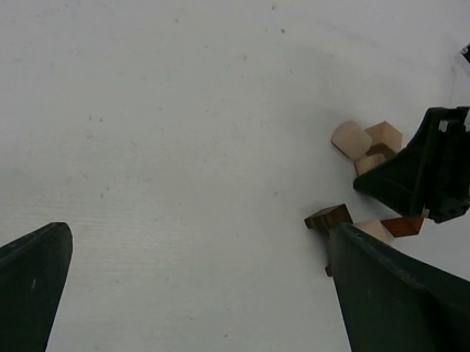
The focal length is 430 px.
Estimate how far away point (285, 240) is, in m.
0.39
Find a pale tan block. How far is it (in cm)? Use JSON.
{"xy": [362, 166], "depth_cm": 45.0}
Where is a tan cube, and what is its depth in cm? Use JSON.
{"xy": [350, 139], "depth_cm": 43.5}
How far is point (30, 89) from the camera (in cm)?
30.1
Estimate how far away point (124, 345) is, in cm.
29.2
